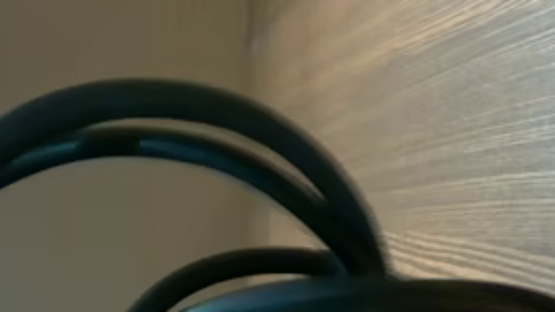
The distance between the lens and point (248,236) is 89 centimetres.
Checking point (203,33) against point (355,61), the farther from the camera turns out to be point (203,33).
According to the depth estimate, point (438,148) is 39 centimetres from the camera.
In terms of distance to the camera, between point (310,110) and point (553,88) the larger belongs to point (310,110).
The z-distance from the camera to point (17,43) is 86 centimetres.
